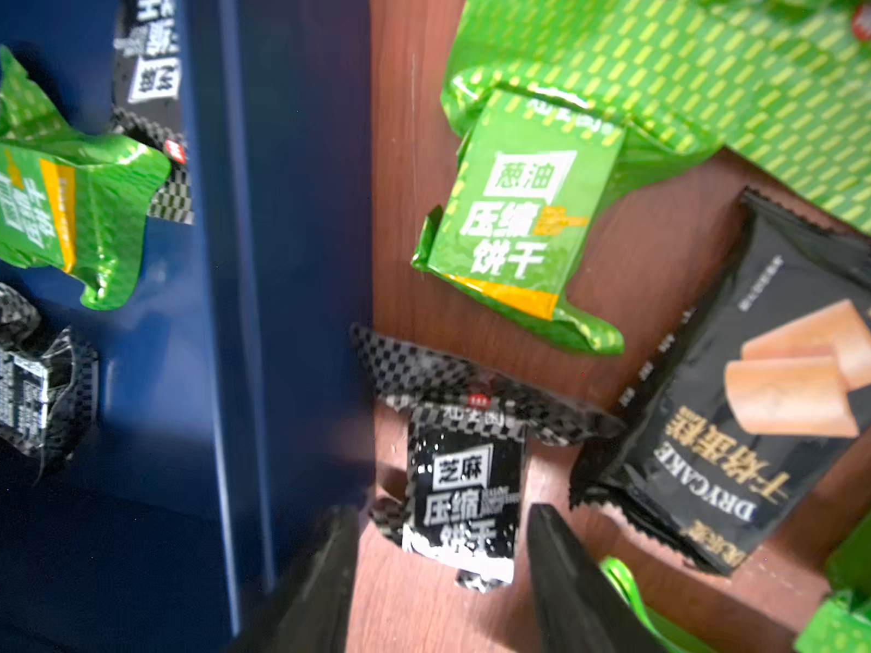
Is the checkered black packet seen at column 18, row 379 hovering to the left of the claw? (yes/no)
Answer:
yes
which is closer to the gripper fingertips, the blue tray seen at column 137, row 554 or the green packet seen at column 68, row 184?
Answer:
the blue tray
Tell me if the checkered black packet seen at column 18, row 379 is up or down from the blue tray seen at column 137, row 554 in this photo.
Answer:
up
